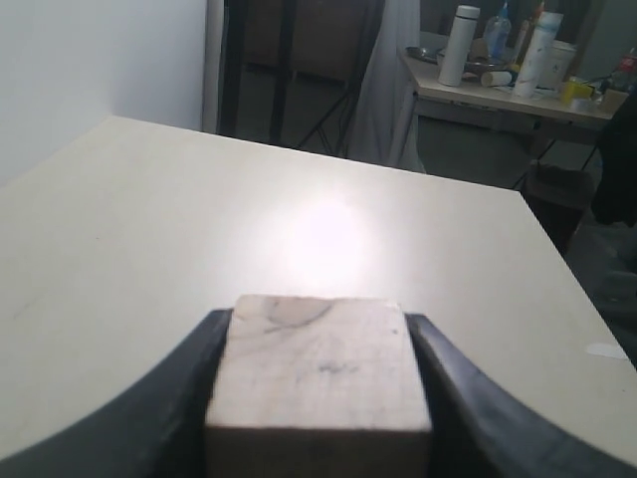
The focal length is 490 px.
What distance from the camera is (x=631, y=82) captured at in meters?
1.607

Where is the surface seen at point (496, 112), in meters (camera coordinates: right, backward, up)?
(0.561, -1.538, 0.327)

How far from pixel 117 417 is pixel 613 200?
5.342ft

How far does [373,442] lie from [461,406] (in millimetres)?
17

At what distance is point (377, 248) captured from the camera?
1.959ft

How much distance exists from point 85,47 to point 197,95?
626mm

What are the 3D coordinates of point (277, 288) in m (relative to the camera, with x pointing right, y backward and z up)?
(-0.040, -0.494, -0.072)

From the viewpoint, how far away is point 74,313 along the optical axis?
41.7 cm

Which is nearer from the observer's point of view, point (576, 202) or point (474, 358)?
point (474, 358)

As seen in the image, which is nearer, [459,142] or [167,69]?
[167,69]

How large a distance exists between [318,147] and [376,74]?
2.141 feet

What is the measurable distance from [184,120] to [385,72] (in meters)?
1.203

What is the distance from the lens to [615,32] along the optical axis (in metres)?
2.938

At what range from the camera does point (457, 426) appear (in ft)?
0.246

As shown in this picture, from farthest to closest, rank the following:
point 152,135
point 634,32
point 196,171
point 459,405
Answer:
point 634,32
point 152,135
point 196,171
point 459,405

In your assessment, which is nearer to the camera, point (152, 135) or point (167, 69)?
point (152, 135)

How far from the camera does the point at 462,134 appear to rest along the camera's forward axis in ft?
11.163

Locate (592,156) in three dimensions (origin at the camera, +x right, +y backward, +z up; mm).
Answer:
(1309, -2346, 285)

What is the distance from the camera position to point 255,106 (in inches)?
119.97

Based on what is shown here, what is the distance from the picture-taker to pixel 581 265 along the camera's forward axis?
203.4cm

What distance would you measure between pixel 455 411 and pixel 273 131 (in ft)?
8.481

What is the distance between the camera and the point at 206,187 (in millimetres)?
653

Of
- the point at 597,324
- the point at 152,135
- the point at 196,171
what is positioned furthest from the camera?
the point at 152,135
